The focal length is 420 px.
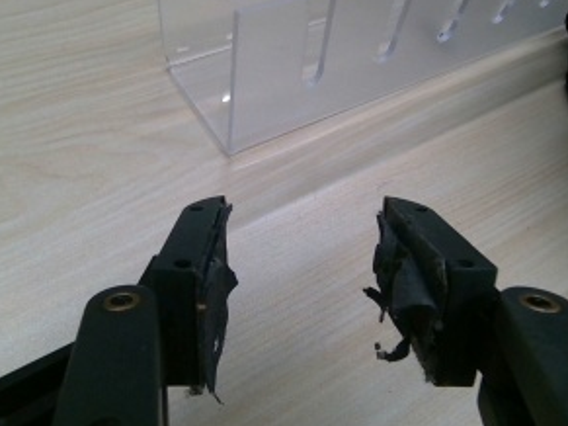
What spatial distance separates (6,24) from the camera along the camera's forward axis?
211 millimetres

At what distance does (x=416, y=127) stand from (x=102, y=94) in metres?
0.153

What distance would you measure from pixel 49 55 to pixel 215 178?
0.111 meters

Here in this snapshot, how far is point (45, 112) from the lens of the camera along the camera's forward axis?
183mm

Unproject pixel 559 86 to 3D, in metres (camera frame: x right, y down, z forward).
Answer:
(0.160, -0.073, 0.249)

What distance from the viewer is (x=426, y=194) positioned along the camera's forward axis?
190 mm

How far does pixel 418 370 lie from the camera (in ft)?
0.481

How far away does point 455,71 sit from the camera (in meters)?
0.240

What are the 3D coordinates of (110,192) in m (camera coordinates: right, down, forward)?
(-0.070, -0.008, 0.166)

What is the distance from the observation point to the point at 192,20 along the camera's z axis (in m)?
0.194

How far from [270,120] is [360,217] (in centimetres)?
5.5

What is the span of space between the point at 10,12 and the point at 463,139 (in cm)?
24.5

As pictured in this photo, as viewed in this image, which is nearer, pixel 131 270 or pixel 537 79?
pixel 131 270

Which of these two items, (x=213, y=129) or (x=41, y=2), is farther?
(x=41, y=2)

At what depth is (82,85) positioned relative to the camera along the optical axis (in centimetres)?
19.5

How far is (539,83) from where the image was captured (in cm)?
24.8

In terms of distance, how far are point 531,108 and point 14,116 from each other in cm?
26.0

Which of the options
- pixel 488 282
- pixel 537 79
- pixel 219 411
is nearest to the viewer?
pixel 488 282

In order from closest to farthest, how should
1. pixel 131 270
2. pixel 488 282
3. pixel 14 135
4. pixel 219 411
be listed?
1. pixel 488 282
2. pixel 219 411
3. pixel 131 270
4. pixel 14 135

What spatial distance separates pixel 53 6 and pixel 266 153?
0.493 ft

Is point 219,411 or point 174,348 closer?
point 174,348

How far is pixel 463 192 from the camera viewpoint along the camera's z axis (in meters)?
0.194

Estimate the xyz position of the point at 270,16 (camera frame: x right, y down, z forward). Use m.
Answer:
(-0.004, -0.062, 0.132)
